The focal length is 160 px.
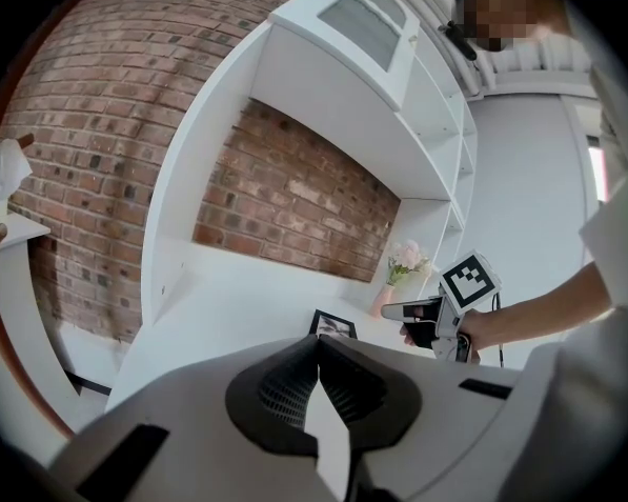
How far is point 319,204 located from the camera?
1.891ft

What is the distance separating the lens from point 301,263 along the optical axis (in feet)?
1.981

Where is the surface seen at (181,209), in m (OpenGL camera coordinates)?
(-0.221, 0.070, -0.219)

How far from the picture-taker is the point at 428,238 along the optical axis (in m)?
0.519

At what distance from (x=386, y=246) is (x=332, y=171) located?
15.58 inches

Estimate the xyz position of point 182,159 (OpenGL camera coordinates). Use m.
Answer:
(-0.167, 0.118, -0.154)

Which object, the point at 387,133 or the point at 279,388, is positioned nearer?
the point at 279,388

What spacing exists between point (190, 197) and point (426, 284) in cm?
96.1

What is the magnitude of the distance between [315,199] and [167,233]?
0.464 m

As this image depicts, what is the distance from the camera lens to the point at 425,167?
15.02 inches

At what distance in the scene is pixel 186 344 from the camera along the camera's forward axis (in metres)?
0.170

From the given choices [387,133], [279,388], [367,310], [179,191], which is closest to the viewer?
[279,388]

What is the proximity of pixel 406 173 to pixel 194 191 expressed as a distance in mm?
591

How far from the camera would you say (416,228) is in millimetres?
572

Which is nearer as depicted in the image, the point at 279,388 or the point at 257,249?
the point at 279,388

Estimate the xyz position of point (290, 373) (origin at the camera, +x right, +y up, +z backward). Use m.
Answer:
(-0.013, -0.066, -0.072)

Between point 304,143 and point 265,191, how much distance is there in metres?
0.216

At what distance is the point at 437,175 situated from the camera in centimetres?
38.3

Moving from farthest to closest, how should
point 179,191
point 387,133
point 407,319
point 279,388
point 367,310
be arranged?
1. point 367,310
2. point 387,133
3. point 407,319
4. point 179,191
5. point 279,388

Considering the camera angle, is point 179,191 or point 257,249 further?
point 257,249

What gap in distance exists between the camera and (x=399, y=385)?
0.150 ft

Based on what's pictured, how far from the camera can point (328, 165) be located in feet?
1.807

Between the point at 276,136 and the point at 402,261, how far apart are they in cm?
55.7
